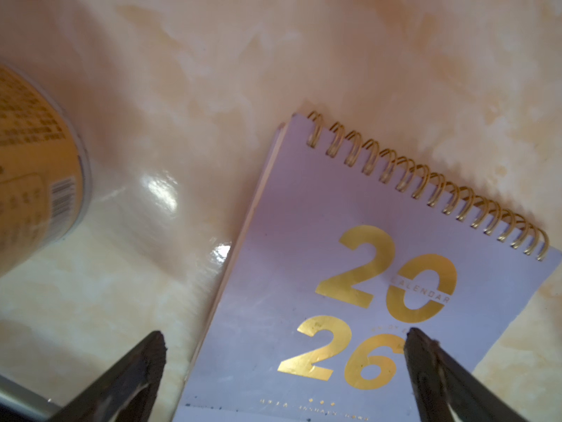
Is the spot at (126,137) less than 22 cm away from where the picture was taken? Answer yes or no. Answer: Yes.
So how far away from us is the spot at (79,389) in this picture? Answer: Roughly 13.9 cm.
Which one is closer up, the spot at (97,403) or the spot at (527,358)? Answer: The spot at (97,403).
